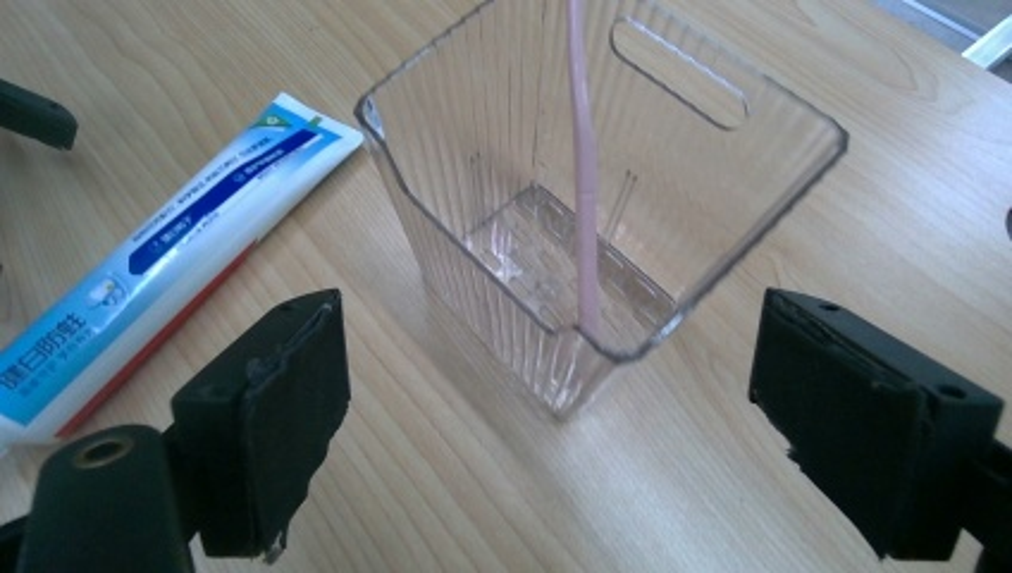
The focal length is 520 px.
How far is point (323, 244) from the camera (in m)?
0.253
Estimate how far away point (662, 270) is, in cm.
24.1
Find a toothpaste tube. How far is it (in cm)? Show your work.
Position in the image: (72, 359)
Endpoints: (130, 239), (195, 308)
Apparent size = sqrt((195 - 130)^2 + (308 - 239)^2) = 95 px
True size ≈ 3.8 cm
Depth = focal length * true size / apparent size = 520 * 3.8 / 95 = 20.8 cm
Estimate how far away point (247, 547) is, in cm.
6.6
